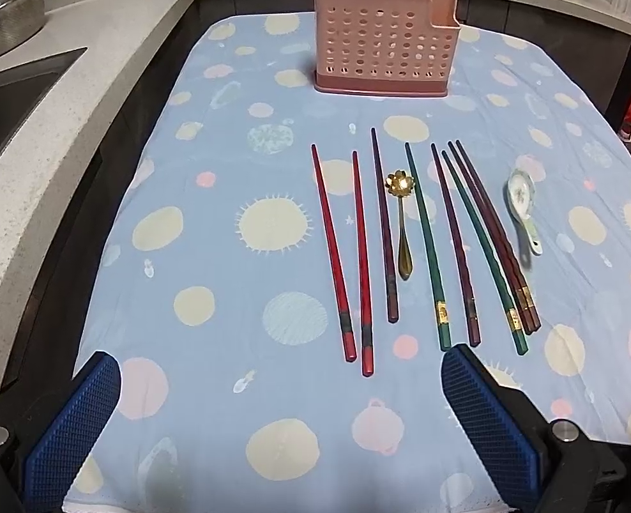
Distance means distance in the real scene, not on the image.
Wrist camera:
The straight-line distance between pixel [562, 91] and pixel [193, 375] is 68.0 cm.
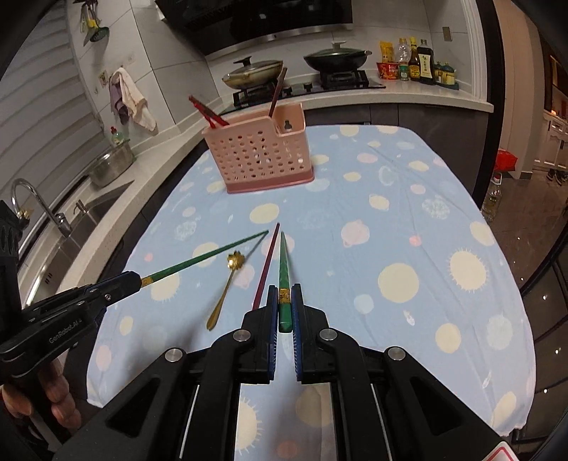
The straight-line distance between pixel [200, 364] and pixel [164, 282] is 30.7 cm.
